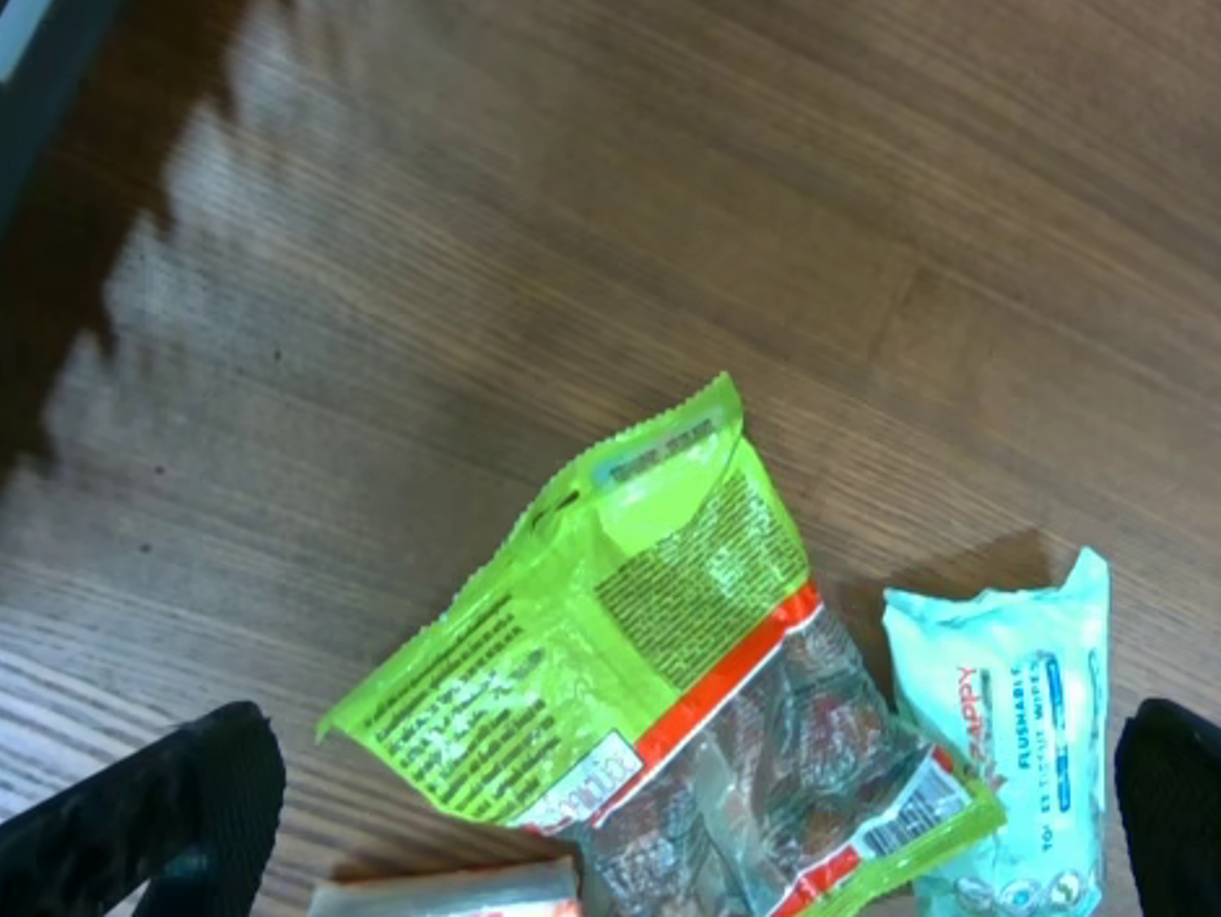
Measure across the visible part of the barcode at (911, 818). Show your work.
Physical size ≈ 3.2 cm
Endpoints: (875, 856), (950, 780)
Size in the image = √((950 - 875)² + (856 - 780)²) = 107 px
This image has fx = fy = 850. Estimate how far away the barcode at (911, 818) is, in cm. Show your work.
Depth = focal length · physical size / size in the image = 850 · 3.2 / 107 = 25.4 cm
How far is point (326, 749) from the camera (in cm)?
24.5
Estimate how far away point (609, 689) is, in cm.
22.6
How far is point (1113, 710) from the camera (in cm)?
30.3
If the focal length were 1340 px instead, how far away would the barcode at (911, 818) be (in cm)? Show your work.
Depth = focal length · physical size / size in the image = 1340 · 3.2 / 107 = 40.1 cm
